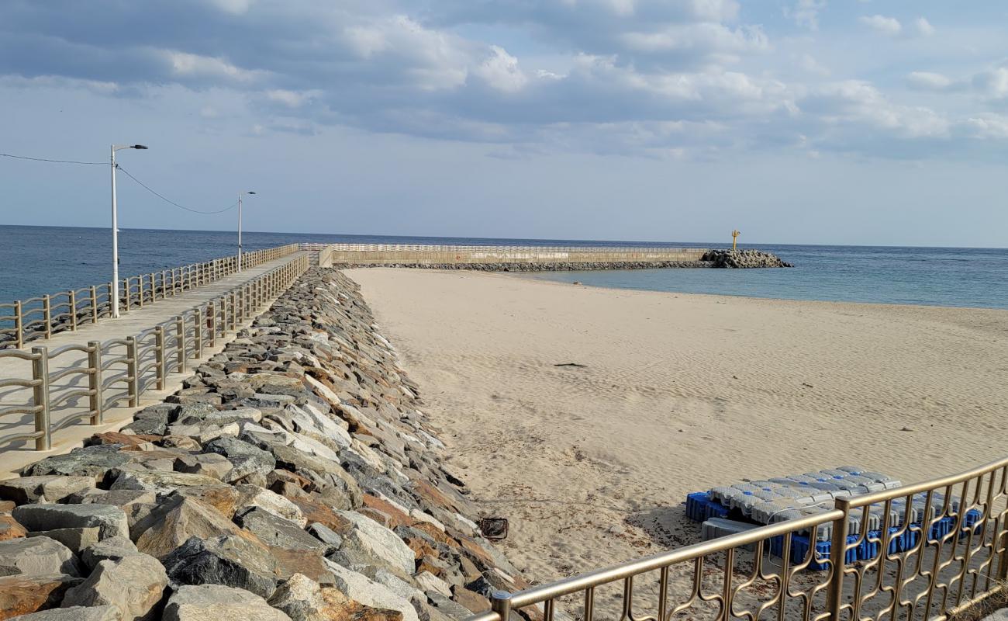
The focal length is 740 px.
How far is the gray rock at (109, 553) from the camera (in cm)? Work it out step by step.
Edge pixels: (81, 562), (132, 541)
Real size ≈ 26.3 cm
Size in pixels = √((132 - 81)² + (562 - 541)²) = 55 px
Distance = focal length · real size / size in pixels = 740 · 26.3 / 55 = 353.9 cm
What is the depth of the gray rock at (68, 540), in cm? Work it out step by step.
Edge pixels: (28, 536), (99, 534)
Real size ≈ 36.0 cm
Size in pixels = √((99 - 28)² + (536 - 534)²) = 71 px
Distance = focal length · real size / size in pixels = 740 · 36.0 / 71 = 375.2 cm
